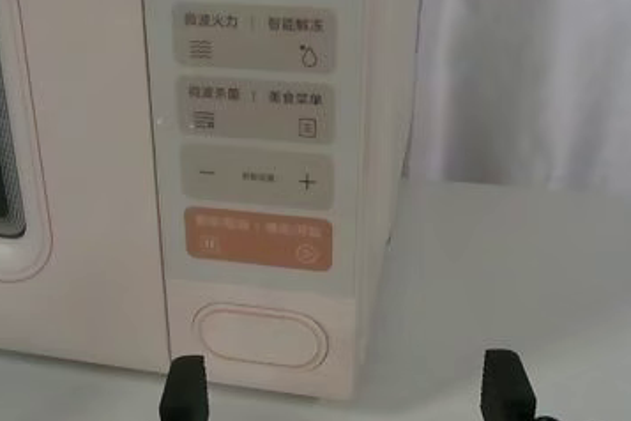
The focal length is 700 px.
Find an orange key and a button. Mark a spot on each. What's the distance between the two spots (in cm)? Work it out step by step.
Orange key: pixel (257, 239), depth: about 27.2 cm
Button: pixel (262, 342), depth: about 29.1 cm
Difference across the image: about 4.6 cm
Depth difference = 29.1 - 27.2 = 1.9 cm
Distance = sqrt(difference across the image^2 + depth difference^2) = sqrt(4.6^2 + 1.9^2) = 5.0 cm
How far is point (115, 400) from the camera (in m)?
0.311
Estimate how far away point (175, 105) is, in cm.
25.7
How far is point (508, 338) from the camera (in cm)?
35.8
